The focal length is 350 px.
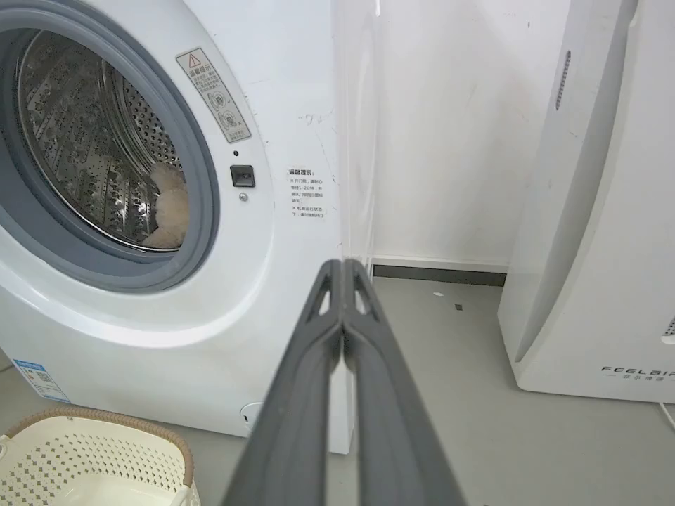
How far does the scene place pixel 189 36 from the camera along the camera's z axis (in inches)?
10.97

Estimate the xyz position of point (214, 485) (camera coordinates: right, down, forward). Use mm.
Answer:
(-192, 362, 532)

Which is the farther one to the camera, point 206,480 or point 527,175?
point 527,175

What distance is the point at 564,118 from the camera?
1.589 feet

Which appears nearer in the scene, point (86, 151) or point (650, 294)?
point (650, 294)

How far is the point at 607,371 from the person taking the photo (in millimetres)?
574

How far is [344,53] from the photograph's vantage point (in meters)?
0.266

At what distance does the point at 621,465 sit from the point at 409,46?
2.743 ft

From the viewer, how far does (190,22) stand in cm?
27.2

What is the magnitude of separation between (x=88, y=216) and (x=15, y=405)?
47.5cm

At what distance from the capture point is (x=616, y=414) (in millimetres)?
605

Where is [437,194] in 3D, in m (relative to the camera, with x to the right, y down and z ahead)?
(0.245, -0.144, 0.845)

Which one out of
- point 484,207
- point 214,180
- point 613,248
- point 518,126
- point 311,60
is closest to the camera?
point 311,60

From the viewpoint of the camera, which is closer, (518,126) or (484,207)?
(518,126)

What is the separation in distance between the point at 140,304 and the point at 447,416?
21.39 inches

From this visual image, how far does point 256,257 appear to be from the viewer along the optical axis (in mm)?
388

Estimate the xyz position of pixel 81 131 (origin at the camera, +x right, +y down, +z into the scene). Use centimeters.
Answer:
(-43.8, -20.9, 57.8)

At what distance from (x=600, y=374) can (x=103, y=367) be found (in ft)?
2.703

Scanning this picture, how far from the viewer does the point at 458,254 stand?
3.009 ft

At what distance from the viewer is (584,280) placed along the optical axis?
0.483 m

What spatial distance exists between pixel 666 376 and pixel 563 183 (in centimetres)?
38.9

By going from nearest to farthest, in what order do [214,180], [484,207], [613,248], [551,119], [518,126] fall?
1. [214,180]
2. [613,248]
3. [551,119]
4. [518,126]
5. [484,207]

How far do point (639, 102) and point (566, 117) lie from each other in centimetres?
11.4
